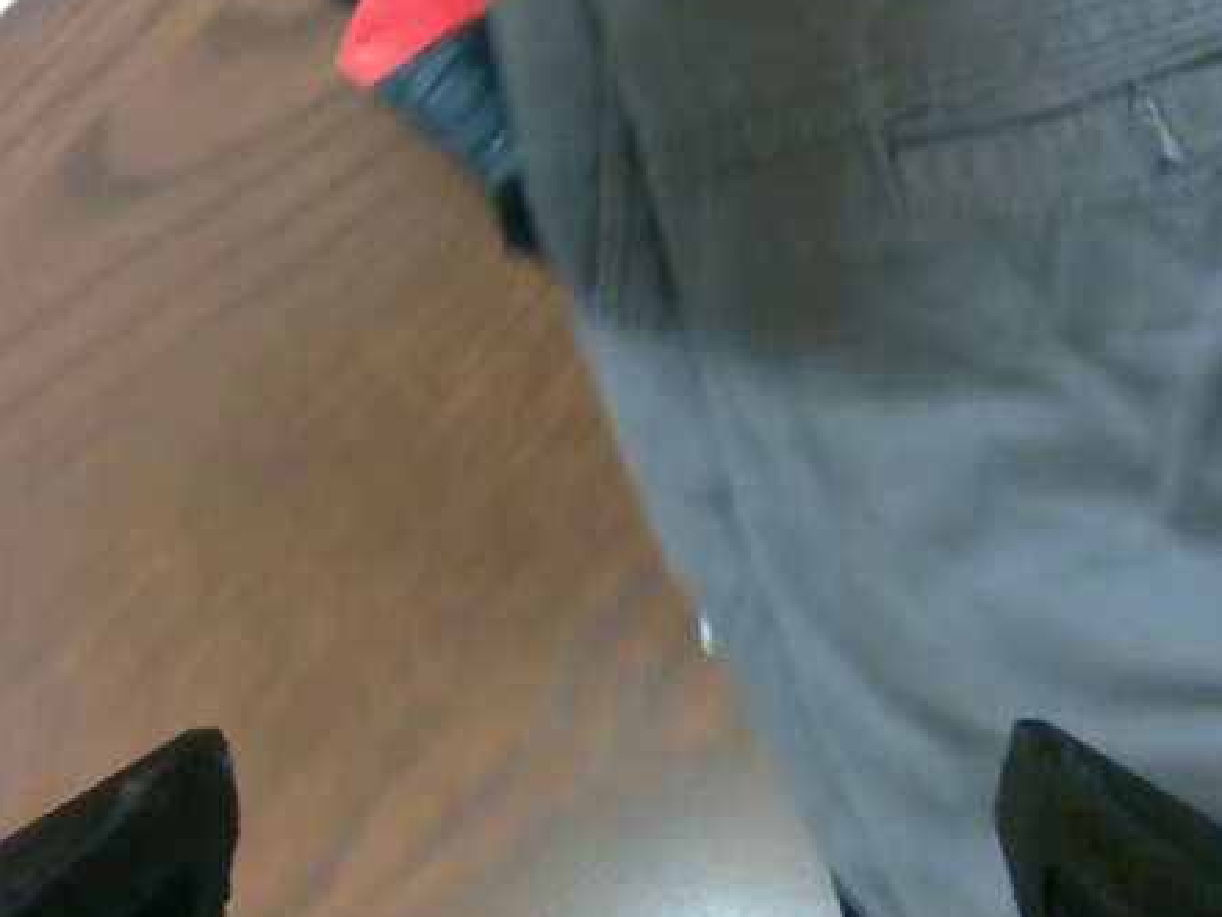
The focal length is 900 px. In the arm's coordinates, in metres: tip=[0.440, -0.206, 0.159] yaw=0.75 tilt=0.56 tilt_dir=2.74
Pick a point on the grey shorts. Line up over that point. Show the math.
Grey shorts: pixel (1062, 392)
Going straight down, the gripper lands at: (753, 640)
Error right in the image ≈ 0.080 m
Error up in the image ≈ 0.067 m
Image right, in the arm's axes = (cos(yaw), sin(yaw)) = (cos(0.75), sin(0.75)) = (0.732, 0.682)
Image up, in the arm's axes = (-sin(yaw), cos(yaw)) = (-0.682, 0.732)
Move = error right · image right + error up · image up = 0.080 · (0.732, 0.682) + 0.067 · (-0.682, 0.732) = (0.013, 0.104) m
Goal = tip + move = (0.440, -0.206) + (0.013, 0.104) = (0.453, -0.102) m
Length of the move = √(0.013² + 0.104²) = 0.105 m
Lined up before the move (within 0.02 m)? 0.105 ≥ 0.02, so no
